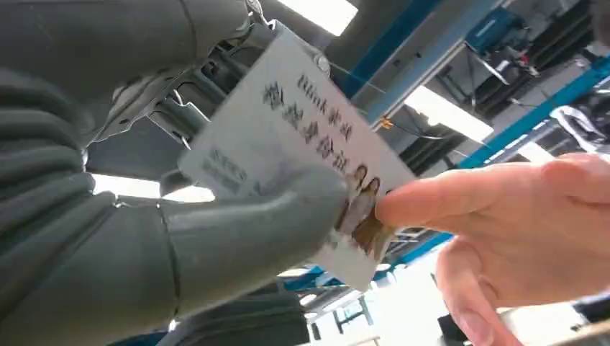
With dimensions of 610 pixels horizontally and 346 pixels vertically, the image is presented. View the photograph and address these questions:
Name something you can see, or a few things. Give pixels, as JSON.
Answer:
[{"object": "card", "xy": [288, 136]}]

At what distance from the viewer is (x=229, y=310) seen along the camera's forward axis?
49.3 centimetres
